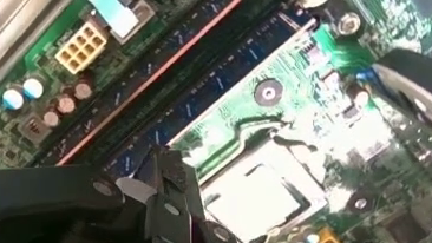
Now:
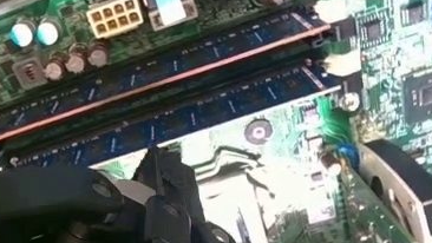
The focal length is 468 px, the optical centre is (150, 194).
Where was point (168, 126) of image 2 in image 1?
[169, 126]
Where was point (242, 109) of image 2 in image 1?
[229, 82]
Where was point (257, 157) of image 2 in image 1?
[279, 117]
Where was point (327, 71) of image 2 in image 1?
[303, 6]
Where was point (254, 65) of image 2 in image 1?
[231, 33]
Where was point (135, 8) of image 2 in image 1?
[94, 33]
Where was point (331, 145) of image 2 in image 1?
[350, 75]
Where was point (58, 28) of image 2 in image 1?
[41, 80]
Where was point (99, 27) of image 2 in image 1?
[72, 63]
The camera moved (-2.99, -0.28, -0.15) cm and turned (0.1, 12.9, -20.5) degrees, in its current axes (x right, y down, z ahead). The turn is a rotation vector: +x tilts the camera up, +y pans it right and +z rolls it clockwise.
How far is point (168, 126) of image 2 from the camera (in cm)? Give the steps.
Same point in image 1: (169, 126)
Lens distortion: small
Corrected for the turn = (169, 126) rotated by (-0.1, -12.9, 20.5) degrees = (88, 118)
Disparity in x = 88 − 168 = -80 px
Pixels from centre = 88 − 150 = -62 px
Depth = (focal length × move right − pixels from centre × move ahead) ÷ disparity = (468 × (-2.99) − (-62) × (-0.15)) ÷ (-80) = (-1399.32 − 9.3) ÷ (-80) = -1408.62 ÷ (-80) = 17.6 cm
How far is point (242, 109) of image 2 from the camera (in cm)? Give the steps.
Same point in image 1: (229, 82)
Lens distortion: small
Corrected for the turn = (229, 82) rotated by (-0.1, -12.9, 20.5) degrees = (158, 101)
Disparity in x = 158 − 242 = -84 px
Pixels from centre = 158 − 150 = 8 px
Depth = (focal length × move right − pixels from centre × move ahead) ÷ disparity = (468 × (-2.99) − 8 × (-0.15)) ÷ (-84) = (-1399.32 − (-1.2)) ÷ (-84) = -1398.12 ÷ (-84) = 16.6 cm
